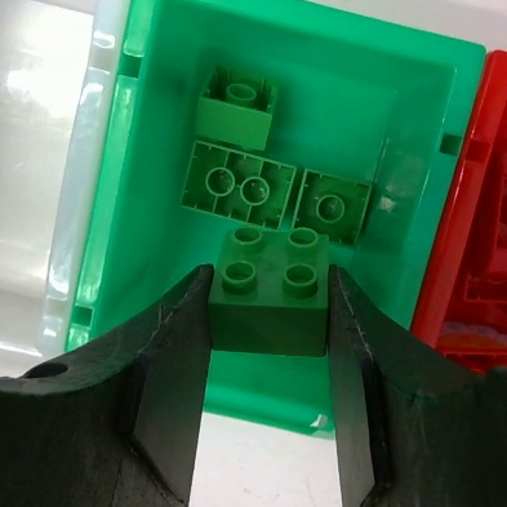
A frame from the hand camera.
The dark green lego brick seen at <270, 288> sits 1.6 cm from the gripper's fingertips.
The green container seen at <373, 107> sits 12.9 cm from the gripper's fingertips.
